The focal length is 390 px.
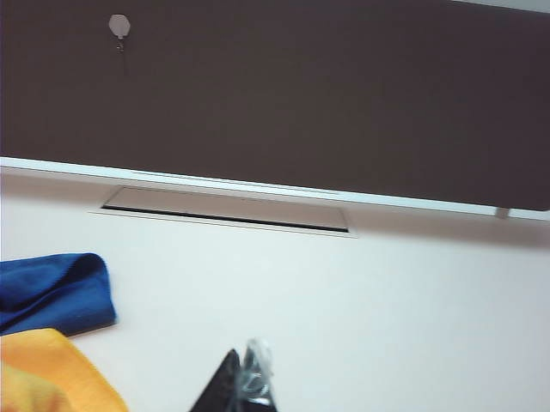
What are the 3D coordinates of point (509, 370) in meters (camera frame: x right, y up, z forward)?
(0.211, -0.153, 0.360)

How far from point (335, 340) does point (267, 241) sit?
200mm

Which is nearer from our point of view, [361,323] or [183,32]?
[361,323]

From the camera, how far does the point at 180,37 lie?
0.603 m

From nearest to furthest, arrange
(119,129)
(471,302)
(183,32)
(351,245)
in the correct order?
(471,302) → (351,245) → (183,32) → (119,129)

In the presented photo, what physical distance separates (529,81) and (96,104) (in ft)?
2.313

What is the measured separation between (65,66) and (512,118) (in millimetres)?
733

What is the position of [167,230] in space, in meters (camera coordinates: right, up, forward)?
(-0.156, -0.036, 0.541)

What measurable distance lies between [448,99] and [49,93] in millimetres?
649

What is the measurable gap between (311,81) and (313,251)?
0.280 meters

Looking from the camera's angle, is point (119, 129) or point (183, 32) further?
point (119, 129)

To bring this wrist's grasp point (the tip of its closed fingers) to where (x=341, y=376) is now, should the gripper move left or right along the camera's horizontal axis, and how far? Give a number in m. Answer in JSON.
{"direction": "right", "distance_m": 0.061}

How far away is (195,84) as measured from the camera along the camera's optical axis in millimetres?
632

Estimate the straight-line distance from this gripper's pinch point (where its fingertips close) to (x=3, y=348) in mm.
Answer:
280

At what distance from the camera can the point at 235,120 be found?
0.656 meters

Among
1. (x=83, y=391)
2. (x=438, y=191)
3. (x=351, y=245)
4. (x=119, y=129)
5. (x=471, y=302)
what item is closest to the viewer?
(x=83, y=391)

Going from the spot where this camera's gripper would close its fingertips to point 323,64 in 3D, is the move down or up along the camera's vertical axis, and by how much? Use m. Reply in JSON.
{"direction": "up", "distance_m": 0.259}

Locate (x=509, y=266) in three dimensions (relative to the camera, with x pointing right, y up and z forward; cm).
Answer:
(32.6, -8.8, 55.8)

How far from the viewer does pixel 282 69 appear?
0.623 m

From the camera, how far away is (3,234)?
1.577ft

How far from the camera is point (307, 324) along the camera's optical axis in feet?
1.274

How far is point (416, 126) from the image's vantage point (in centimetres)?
66.3

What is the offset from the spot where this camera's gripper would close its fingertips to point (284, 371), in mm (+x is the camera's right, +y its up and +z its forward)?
(13, -103, 234)

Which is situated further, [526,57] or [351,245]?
[526,57]

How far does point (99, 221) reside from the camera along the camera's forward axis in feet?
1.774

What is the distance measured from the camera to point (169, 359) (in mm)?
328

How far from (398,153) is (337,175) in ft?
0.366
